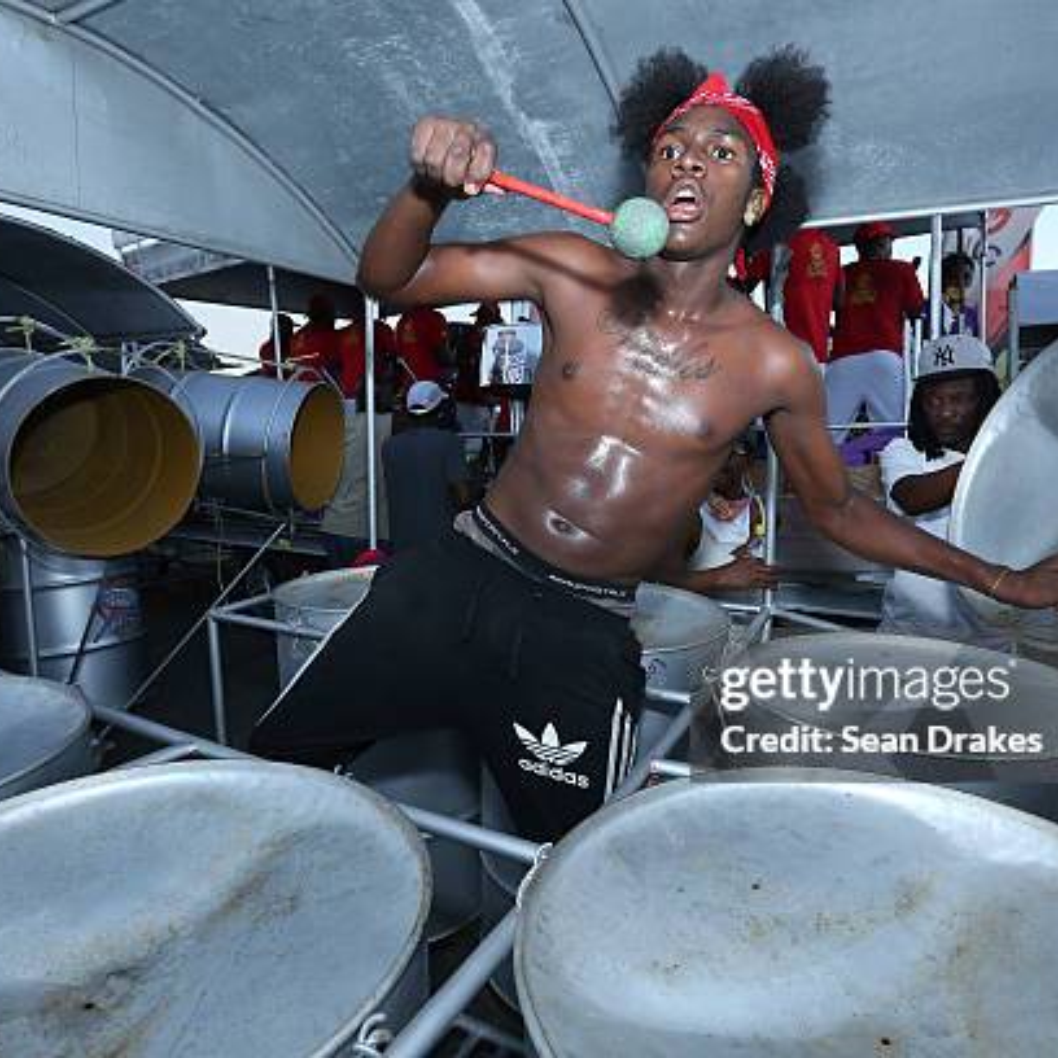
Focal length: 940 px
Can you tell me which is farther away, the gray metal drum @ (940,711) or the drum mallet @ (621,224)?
The gray metal drum is farther.

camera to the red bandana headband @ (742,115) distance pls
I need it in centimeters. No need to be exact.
Somewhere near 148 centimeters.

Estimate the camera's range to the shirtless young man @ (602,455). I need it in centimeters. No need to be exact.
Its depth is about 149 centimeters.

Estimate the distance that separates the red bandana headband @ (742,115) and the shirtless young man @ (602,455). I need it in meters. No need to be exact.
It comes to 0.57 meters.

